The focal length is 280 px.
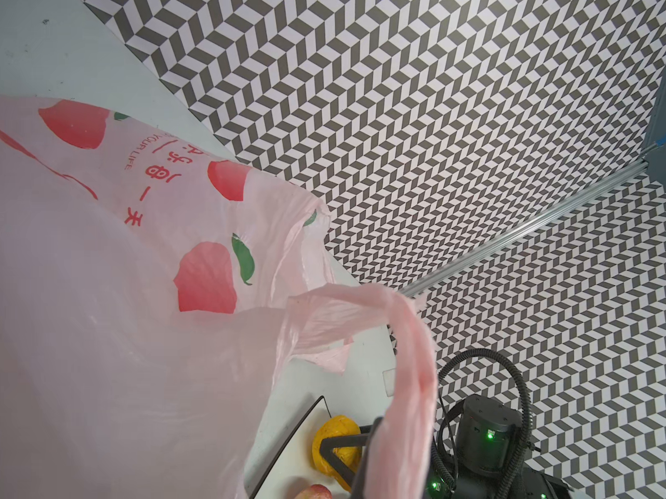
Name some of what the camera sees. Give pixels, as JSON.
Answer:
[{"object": "handle strip", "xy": [409, 389]}]

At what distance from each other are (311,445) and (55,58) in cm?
52.5

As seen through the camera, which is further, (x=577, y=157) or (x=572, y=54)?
(x=577, y=157)

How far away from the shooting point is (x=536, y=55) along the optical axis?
0.523 meters

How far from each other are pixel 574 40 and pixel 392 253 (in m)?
0.609

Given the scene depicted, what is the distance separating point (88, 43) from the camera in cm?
42.2

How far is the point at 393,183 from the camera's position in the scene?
0.696m

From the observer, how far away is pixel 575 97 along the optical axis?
591 mm

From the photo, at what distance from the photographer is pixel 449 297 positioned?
93.4 cm

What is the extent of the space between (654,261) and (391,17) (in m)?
0.871

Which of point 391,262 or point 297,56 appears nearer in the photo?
point 297,56

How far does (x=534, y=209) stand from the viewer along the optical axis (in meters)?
0.826

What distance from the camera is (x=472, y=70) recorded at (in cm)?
53.4

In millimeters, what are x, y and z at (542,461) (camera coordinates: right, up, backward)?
(509, -483, -593)

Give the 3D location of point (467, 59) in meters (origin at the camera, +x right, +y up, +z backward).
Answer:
(0.258, 0.338, -0.520)

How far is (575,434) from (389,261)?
0.629 meters

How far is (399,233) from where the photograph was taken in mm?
816
